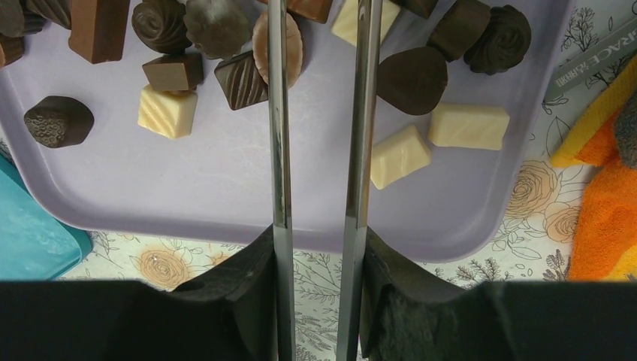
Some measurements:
What distance along the pointing axis separates the jaws from the floral-patterned table cover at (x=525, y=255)? -> 1.9 cm
I'm aiming for the dark brown block at (x=173, y=71): left or right from here? -> left
Is the floral-patterned table cover located at the right of the gripper, in this picture? -> yes
Moving forward 3.7 cm along where it's aimed, does the hand stay short of the dark brown block at (x=173, y=71)? -> yes
